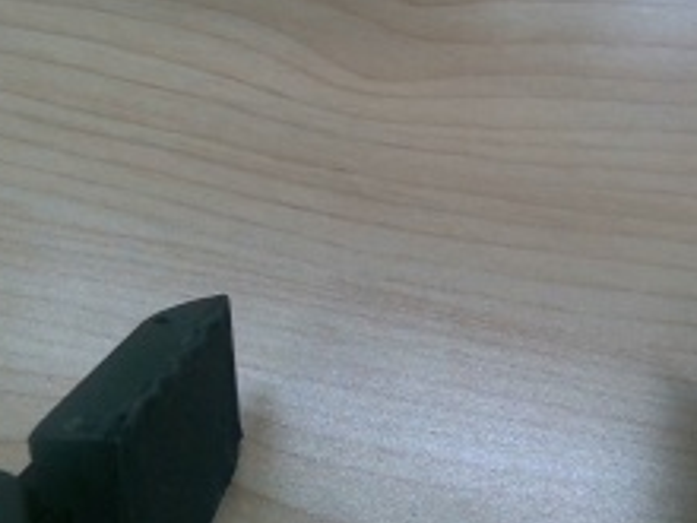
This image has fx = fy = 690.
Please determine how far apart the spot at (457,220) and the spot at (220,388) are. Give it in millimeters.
Roughly 57 mm.
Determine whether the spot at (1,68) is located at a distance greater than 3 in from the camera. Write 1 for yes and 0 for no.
1
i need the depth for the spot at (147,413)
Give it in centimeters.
6.8 cm, roughly.
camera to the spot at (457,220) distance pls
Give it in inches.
Roughly 4.9 in from the viewpoint.
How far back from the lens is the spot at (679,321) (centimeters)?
Roughly 11.0 cm from the viewpoint.
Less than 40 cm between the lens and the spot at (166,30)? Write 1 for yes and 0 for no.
1
